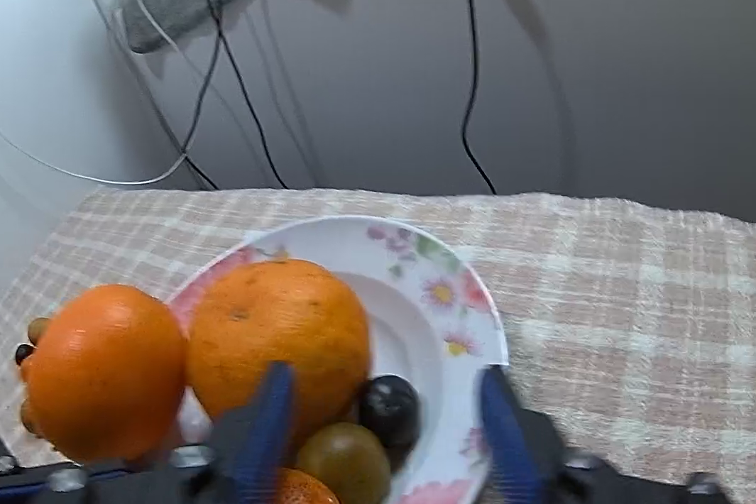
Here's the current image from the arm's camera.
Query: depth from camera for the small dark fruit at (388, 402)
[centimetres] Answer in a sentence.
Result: The small dark fruit at (388, 402) sits 14.3 cm from the camera.
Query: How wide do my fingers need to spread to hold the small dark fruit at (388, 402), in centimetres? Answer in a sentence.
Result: The estimated width of the small dark fruit at (388, 402) is 2.0 cm.
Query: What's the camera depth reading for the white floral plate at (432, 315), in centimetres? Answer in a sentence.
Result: The z-distance from the camera to the white floral plate at (432, 315) is 16.9 cm.
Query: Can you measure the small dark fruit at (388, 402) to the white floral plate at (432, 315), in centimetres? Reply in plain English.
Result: Straight-line distance, the small dark fruit at (388, 402) to the white floral plate at (432, 315): 4.1 cm.
